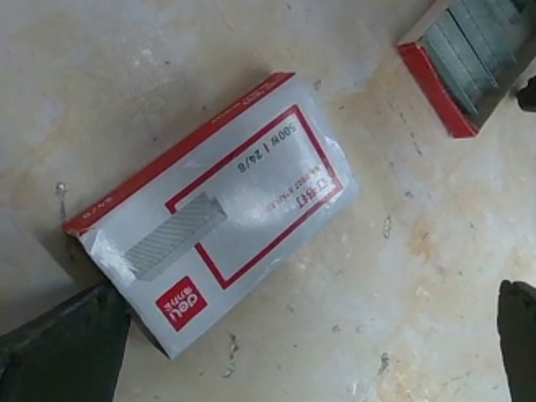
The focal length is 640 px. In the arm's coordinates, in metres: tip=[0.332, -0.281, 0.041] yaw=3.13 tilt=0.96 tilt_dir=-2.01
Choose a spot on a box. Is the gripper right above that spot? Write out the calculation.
Box: at (199, 225)
Spot straight below the gripper: (259, 285)
Gap right in the image ≈ -0.022 m
Gap up in the image ≈ 0.018 m
Image right, in the arm's axes = (cos(yaw), sin(yaw)) = (cos(3.13), sin(3.13)) = (-1.000, 0.012)
Image up, in the arm's axes = (-sin(yaw), cos(yaw)) = (-0.012, -1.000)
Move = gap right * image right + gap up * image up = -0.022 * (-1.000, 0.012) + 0.018 * (-0.012, -1.000) = (0.022, -0.018) m
Goal = tip + move = (0.332, -0.281) + (0.022, -0.018) = (0.354, -0.299) m
Distance to move = sqrt(0.022^2 + (-0.018)^2) = 0.028 m
Lined up (within 0.02 m)? 0.028 >= 0.02, so no
